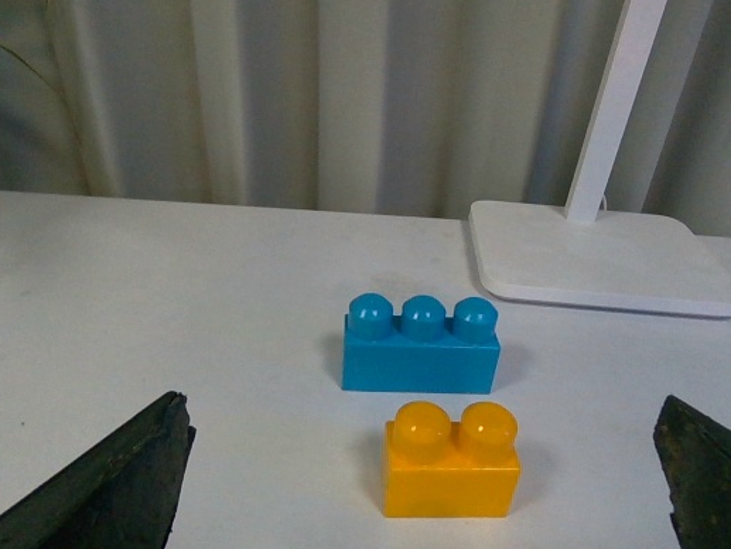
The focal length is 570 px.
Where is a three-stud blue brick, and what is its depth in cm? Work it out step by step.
Location: (420, 345)
Opposite edges: (344, 341), (500, 346)
Apparent size = sqrt((500 - 344)^2 + (346 - 341)^2) = 156 px
Actual size: about 9.5 cm
Distance = focal length * actual size / apparent size = 570 * 9.5 / 156 = 34.7 cm
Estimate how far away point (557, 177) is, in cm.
63.0
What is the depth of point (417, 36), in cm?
55.7
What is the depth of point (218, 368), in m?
0.373
